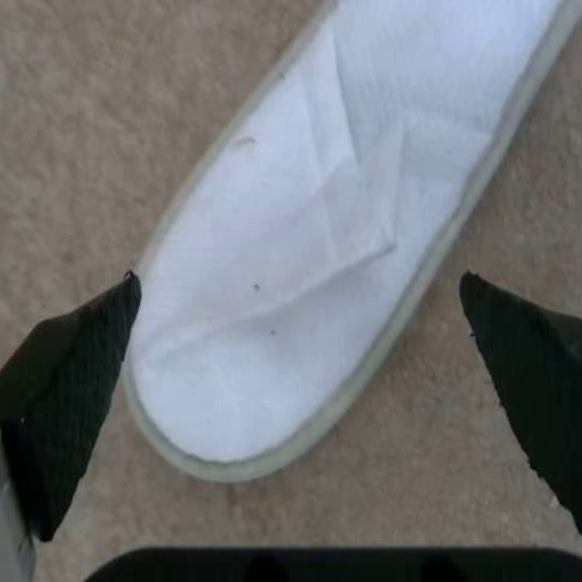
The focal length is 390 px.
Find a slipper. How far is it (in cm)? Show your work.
Pixel: (335, 243)
Edge pixels: (217, 139), (439, 266)
Span in the image = √((439 − 217)² + (266 − 139)²) = 256 px
Actual span ≈ 10.5 cm
Distance from the camera = focal length × actual span ÷ span in the image = 390 × 10.5 ÷ 256 = 16.0 cm
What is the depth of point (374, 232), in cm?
16.0
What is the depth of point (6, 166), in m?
0.218
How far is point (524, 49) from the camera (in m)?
0.159
